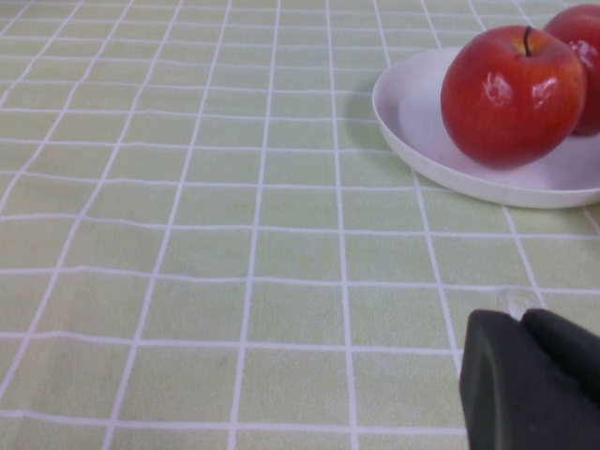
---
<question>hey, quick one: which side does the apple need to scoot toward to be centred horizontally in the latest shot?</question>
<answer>Left.</answer>
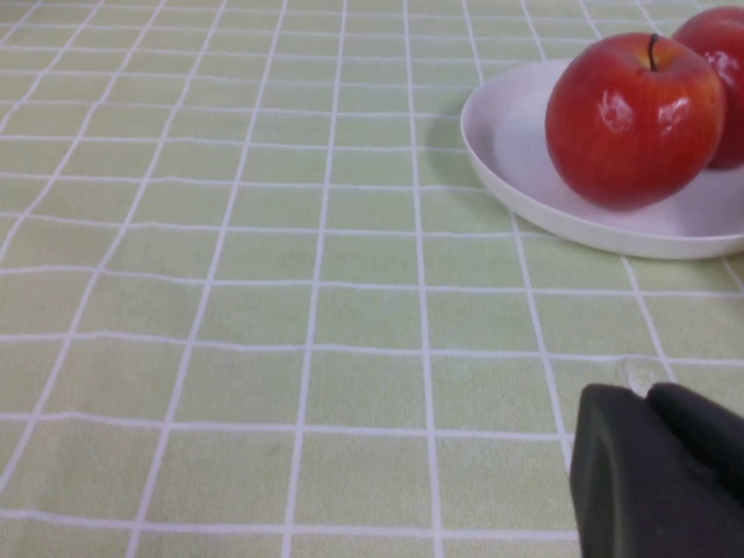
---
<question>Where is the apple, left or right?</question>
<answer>Right.</answer>
